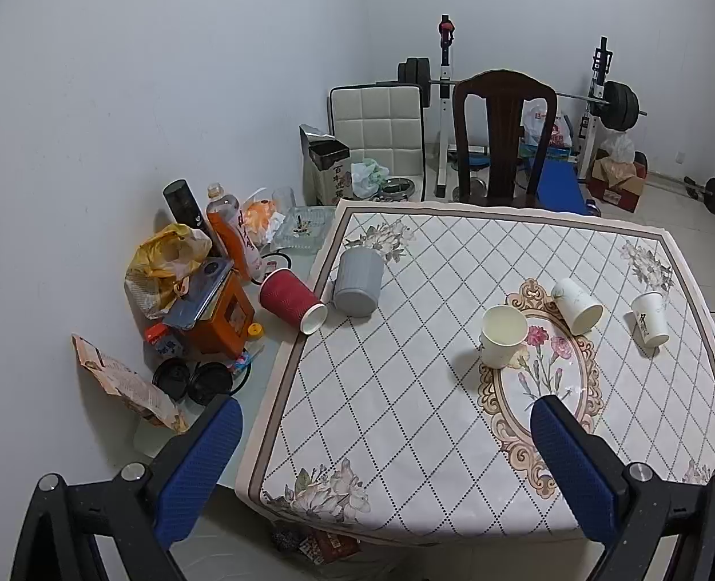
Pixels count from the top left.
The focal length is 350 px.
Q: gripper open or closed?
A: wide open
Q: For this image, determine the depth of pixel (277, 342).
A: 25.6 inches
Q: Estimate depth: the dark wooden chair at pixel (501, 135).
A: 48.4 inches
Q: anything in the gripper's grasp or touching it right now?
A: no, nothing
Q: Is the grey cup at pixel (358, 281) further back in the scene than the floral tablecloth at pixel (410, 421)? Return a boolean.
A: true
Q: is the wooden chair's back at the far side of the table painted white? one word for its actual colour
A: Brown
